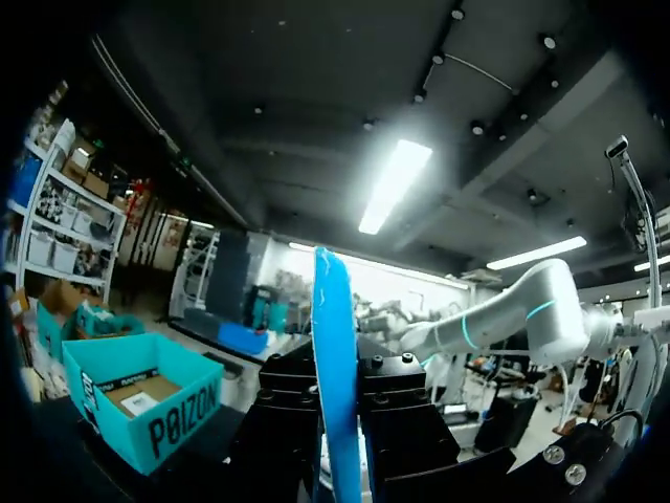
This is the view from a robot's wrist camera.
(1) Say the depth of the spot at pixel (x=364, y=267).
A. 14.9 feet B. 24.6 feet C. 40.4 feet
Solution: A
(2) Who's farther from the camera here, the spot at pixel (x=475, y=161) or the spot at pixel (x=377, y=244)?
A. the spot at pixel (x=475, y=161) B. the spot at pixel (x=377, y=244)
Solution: B
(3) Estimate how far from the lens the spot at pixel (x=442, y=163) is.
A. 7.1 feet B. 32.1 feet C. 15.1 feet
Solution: A
